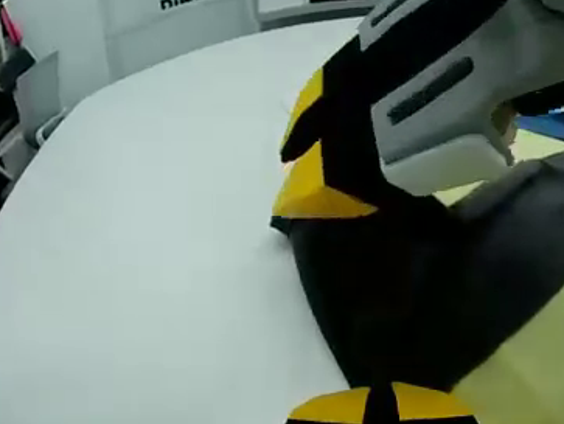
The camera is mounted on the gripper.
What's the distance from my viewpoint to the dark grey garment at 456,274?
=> 5 in
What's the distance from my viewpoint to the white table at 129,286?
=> 7 in
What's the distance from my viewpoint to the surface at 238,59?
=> 22 in
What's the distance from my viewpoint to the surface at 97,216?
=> 10 in
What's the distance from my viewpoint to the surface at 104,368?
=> 6 in
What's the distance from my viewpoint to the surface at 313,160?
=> 5 in
